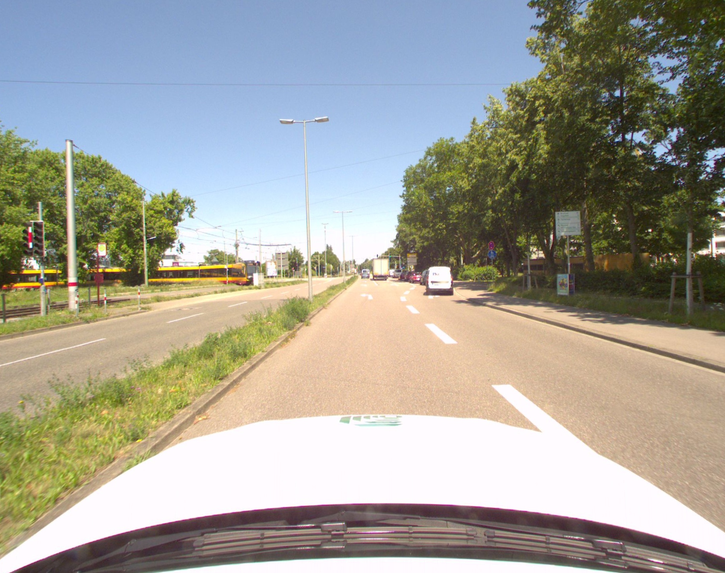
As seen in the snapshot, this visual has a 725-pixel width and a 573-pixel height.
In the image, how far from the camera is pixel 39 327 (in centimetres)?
1261

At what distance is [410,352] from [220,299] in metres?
22.6

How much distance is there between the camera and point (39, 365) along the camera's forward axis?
24.2 ft

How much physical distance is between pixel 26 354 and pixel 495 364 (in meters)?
9.96

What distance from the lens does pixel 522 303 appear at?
1663 cm

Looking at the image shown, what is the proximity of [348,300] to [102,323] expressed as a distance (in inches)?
447

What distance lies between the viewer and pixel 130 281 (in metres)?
49.5

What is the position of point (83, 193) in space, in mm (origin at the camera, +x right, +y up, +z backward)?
(-38092, 12627, -52412)

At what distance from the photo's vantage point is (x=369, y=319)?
12496 millimetres

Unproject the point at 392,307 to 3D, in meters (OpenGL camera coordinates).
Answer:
(1.29, -0.89, -16.46)

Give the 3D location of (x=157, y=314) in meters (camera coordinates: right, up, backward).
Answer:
(-9.11, -1.23, -17.35)

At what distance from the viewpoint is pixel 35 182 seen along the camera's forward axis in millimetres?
45646

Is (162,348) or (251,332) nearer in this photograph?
(251,332)

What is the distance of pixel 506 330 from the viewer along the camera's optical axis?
9.85 meters

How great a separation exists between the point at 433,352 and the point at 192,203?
55.5 meters

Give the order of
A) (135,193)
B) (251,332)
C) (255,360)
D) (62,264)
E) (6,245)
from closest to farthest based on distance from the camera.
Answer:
(255,360)
(251,332)
(6,245)
(62,264)
(135,193)

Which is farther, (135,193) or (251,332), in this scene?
(135,193)

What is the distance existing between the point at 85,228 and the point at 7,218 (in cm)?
895

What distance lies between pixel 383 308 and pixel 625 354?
10045 millimetres

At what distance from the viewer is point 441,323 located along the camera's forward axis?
11.4 metres

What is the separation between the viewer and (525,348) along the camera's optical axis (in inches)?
300

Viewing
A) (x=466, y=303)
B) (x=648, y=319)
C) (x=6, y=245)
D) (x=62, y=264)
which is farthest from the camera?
(x=62, y=264)
